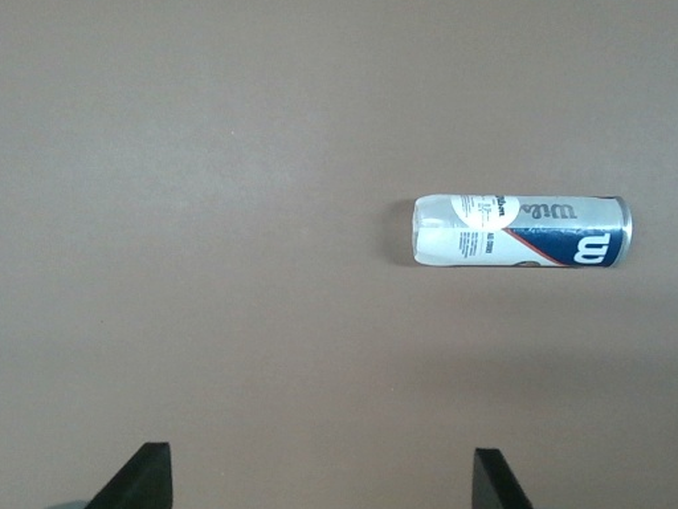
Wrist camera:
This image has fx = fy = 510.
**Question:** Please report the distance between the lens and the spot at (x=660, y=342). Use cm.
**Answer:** 57.7 cm

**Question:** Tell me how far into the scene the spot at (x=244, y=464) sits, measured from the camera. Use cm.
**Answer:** 61.3 cm

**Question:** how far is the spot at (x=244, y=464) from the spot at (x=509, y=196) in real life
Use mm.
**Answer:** 437 mm

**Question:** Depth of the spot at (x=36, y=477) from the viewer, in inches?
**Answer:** 24.8 in

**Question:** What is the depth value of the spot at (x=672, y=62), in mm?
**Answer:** 560 mm

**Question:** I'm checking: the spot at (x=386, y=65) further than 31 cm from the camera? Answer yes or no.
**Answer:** Yes

